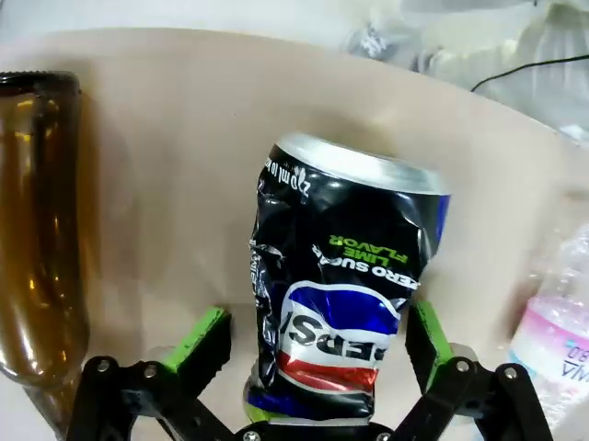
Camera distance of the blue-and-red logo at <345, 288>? 92 mm
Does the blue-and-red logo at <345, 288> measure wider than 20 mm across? Yes
